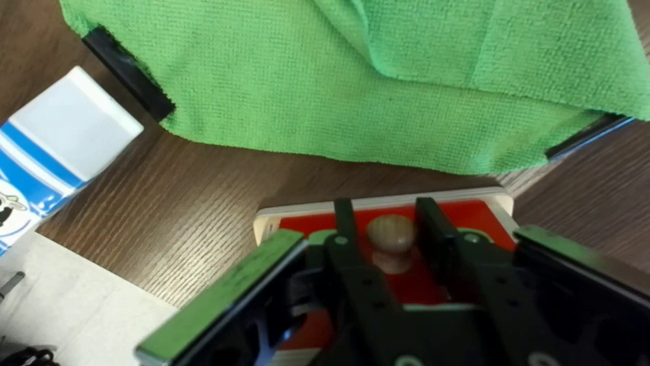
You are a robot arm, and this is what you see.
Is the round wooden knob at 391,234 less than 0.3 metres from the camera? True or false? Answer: true
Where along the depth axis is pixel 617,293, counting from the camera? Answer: Depth: 0.097 metres.
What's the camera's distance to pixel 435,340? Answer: It's about 0.084 metres away.
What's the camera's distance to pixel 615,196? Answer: It's roughly 0.215 metres from the lens.
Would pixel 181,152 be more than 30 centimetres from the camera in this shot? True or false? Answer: false
